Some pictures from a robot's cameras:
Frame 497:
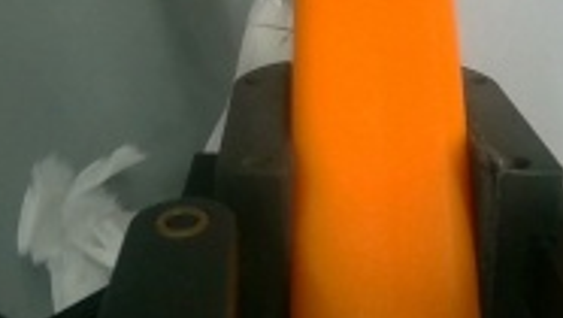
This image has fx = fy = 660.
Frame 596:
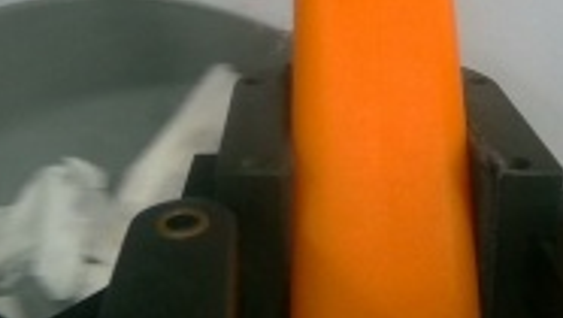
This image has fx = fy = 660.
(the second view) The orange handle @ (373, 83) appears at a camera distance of 8.7 cm.
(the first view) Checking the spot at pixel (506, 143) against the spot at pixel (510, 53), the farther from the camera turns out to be the spot at pixel (510, 53).
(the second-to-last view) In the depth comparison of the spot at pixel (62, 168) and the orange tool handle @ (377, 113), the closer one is the orange tool handle @ (377, 113).
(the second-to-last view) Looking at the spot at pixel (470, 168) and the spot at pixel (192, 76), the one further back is the spot at pixel (192, 76).
